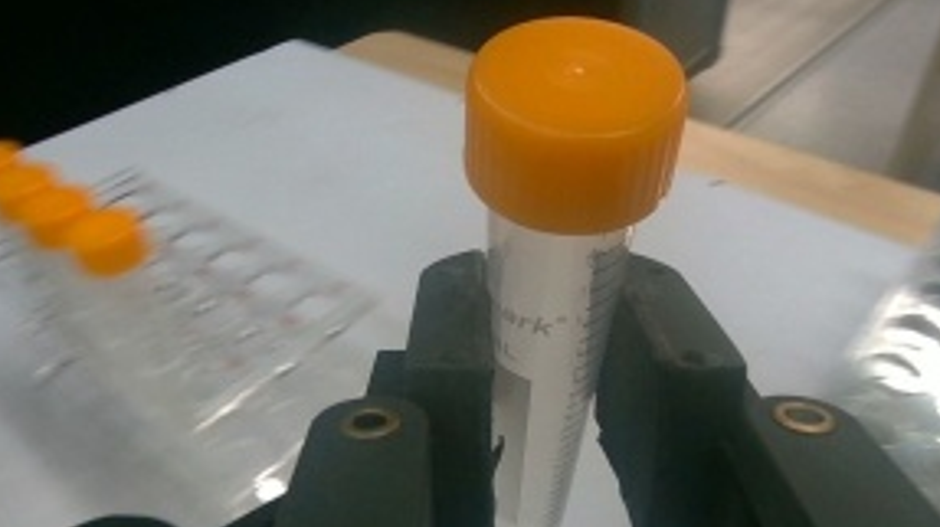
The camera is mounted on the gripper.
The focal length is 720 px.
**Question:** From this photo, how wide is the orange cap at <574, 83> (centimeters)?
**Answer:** 2

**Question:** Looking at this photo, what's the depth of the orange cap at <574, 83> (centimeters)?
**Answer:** 6

